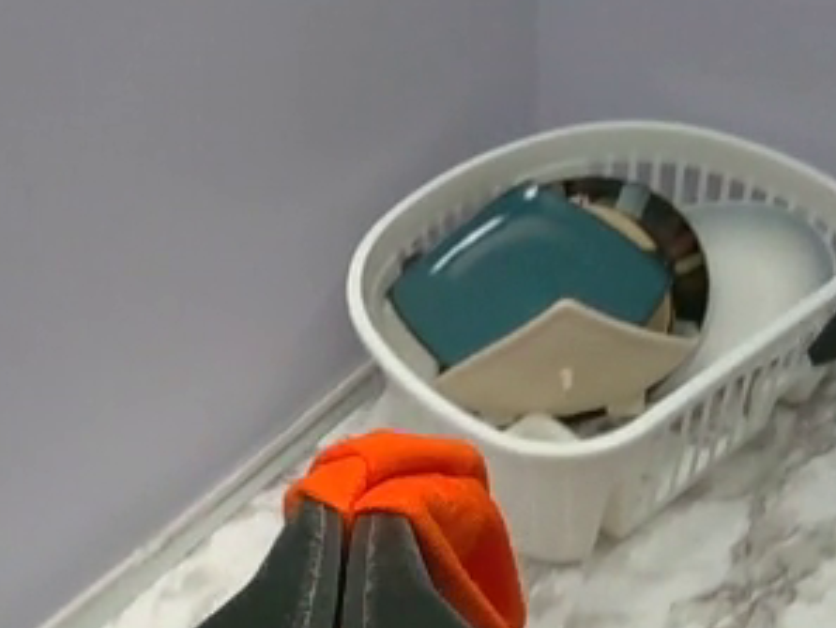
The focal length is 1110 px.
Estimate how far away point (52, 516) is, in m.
0.816
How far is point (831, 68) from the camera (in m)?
0.882
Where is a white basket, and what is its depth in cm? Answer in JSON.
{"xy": [558, 491], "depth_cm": 75.4}
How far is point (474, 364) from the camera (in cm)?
76.3
